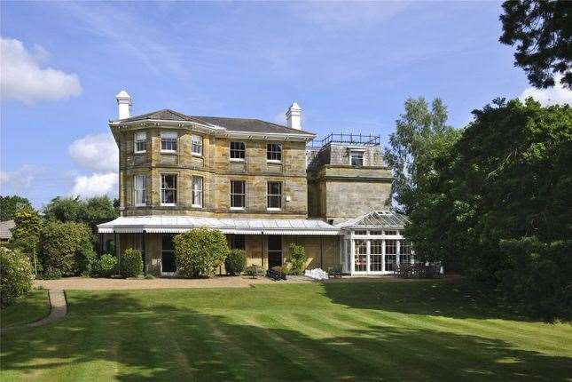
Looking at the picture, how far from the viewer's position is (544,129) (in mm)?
21156

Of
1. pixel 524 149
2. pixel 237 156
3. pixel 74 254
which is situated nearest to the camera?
pixel 524 149

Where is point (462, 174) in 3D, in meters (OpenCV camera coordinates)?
(5.30, -0.49, 16.09)

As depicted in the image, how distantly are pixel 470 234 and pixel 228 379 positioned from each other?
47.8 ft

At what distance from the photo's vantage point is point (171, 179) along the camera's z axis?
3131cm

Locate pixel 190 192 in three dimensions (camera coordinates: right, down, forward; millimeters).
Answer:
(-5628, 78, 31469)

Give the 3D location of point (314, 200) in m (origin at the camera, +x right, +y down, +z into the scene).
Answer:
(2.02, 0.66, 38.12)

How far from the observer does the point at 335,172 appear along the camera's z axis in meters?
35.8

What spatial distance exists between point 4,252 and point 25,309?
2622 mm

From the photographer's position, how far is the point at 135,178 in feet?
103

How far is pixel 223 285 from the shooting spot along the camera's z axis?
83.1 feet

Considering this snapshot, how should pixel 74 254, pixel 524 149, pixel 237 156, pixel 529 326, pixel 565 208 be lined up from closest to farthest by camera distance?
pixel 565 208 → pixel 524 149 → pixel 529 326 → pixel 74 254 → pixel 237 156

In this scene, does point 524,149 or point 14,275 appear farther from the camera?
point 14,275

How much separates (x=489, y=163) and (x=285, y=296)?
515 inches

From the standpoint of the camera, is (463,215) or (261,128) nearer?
(463,215)

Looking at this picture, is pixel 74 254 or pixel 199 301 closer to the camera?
pixel 199 301

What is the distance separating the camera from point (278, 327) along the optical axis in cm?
1555

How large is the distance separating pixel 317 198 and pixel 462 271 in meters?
12.3

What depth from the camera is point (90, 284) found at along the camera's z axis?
983 inches

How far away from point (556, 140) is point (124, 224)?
2107 centimetres

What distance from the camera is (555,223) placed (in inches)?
358

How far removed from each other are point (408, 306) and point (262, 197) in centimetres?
1453

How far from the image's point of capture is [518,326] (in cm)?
1788
